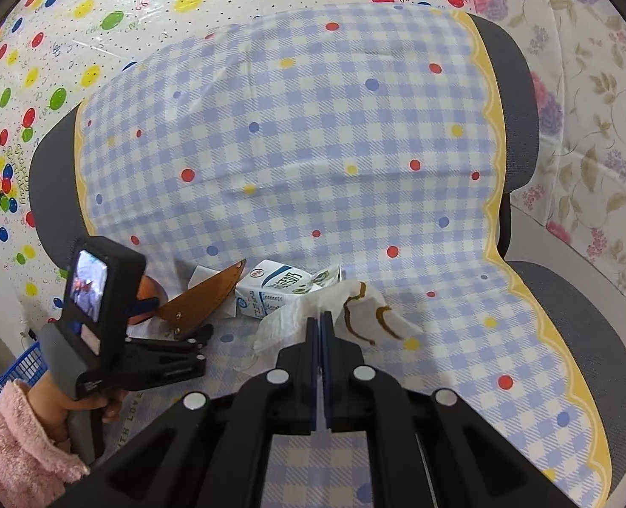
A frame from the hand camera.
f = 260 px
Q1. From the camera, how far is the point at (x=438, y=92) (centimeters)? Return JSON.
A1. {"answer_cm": 22.6}

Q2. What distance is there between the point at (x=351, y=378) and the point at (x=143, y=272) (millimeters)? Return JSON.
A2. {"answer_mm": 159}

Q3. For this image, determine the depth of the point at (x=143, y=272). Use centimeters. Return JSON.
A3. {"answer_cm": 15.8}

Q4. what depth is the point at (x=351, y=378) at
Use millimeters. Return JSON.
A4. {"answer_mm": 75}

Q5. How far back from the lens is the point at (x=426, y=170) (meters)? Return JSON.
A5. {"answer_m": 0.264}

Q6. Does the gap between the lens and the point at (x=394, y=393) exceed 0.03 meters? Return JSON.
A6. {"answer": true}

